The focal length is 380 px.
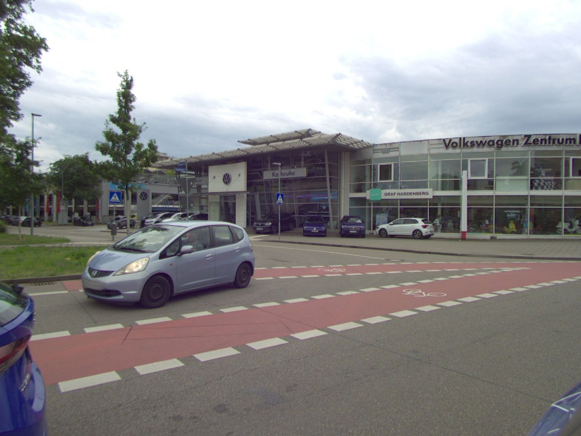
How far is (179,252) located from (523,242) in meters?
24.1

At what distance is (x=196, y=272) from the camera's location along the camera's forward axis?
23.9ft

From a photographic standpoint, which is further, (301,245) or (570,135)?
(570,135)

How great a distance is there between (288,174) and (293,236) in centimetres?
731

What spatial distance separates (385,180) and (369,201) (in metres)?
2.64

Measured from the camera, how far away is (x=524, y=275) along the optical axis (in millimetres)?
11200

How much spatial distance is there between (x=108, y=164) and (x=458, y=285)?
1261cm

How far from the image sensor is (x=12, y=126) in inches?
938

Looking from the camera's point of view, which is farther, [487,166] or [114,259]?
[487,166]

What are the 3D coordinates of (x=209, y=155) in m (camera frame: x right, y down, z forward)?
(-8.08, -5.99, 37.59)

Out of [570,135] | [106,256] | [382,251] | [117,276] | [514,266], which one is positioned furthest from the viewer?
[570,135]

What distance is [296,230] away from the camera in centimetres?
3359

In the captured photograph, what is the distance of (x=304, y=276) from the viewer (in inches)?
412

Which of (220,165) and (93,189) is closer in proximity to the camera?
(220,165)

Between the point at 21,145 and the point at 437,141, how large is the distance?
28212 mm

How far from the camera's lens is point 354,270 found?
11.9 meters

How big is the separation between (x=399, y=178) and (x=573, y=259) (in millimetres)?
17702

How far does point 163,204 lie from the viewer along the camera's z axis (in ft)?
239

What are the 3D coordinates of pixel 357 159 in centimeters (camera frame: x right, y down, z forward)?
(585, -495, 3469)

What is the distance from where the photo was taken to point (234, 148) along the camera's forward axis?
34.8 metres

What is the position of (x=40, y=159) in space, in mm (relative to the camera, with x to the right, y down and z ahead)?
(-14623, -3290, 21199)

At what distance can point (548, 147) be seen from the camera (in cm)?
2879

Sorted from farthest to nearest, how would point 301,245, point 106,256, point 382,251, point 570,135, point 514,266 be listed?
point 570,135, point 301,245, point 382,251, point 514,266, point 106,256
